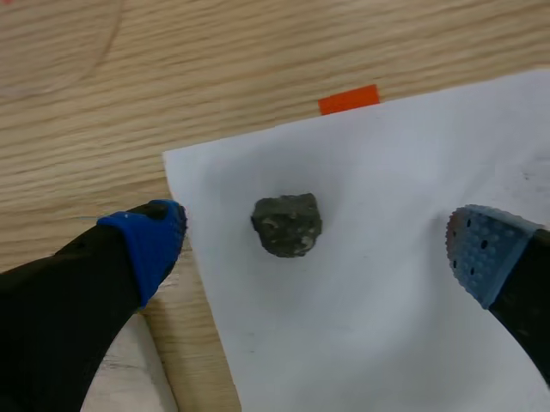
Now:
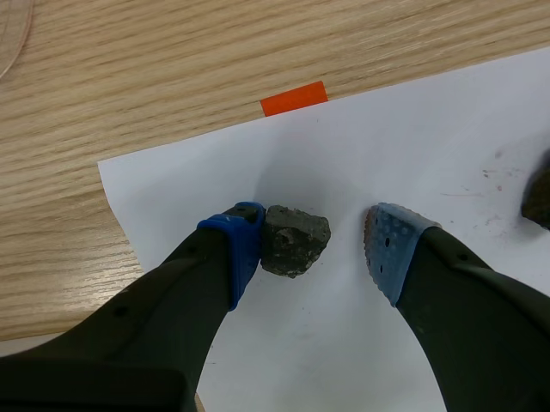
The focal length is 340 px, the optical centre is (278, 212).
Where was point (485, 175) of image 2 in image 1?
[526, 178]
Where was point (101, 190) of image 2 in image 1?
[163, 177]
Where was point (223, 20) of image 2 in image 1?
[290, 27]
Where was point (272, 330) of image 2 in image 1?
[311, 320]
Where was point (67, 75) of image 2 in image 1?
[144, 72]
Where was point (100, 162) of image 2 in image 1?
[165, 152]
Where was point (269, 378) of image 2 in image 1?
[304, 369]
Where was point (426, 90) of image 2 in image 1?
[472, 95]
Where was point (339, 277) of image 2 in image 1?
[379, 270]
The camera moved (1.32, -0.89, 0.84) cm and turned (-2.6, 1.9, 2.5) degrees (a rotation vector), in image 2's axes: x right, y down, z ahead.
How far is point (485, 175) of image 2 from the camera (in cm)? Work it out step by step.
In image 1: (526, 178)
Lens distortion: small
With the camera's turn undone = (526, 178) rotated by (2.6, -1.9, -2.5) degrees = (509, 153)
Shift in x = 509 - 485 = 24 px
Pixels from centre = 509 - 278 = 231 px
Depth = (focal length · move right - pixels from centre · move ahead) / shift = (340 · 1.32 - 231 · 0.84) / 24 = (448.8 - 194.04) / 24 = 254.76 / 24 = 10.6 cm
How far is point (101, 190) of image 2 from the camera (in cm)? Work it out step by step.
In image 1: (163, 177)
Lens distortion: small
With the camera's turn undone = (163, 177) rotated by (2.6, -1.9, -2.5) degrees = (148, 166)
Shift in x = 148 - 101 = 47 px
Pixels from centre = 148 - 278 = -130 px
Depth = (focal length · move right - pixels from centre · move ahead) / shift = (340 · 1.32 - (-130) · 0.84) / 47 = (448.8 - (-109.2)) / 47 = 558 / 47 = 11.9 cm
